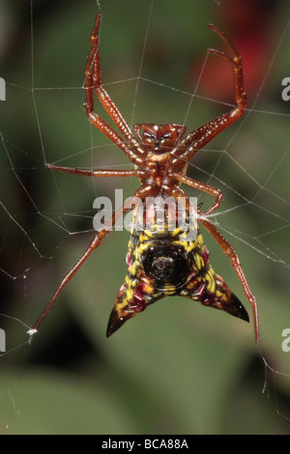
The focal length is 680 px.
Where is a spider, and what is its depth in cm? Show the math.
Pixel: (163, 180)
Edge pixels: (100, 14), (172, 293)
Size in the image = sqrt((172 - 100)**2 + (293 - 14)**2) = 288 px
Actual size ~ 1.4 cm
Distance from the camera = focal length * actual size / size in the image = 680 * 1.4 / 288 = 3.3 cm
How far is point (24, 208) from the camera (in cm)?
4.1
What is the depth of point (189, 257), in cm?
3.1
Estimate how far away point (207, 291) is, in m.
0.031
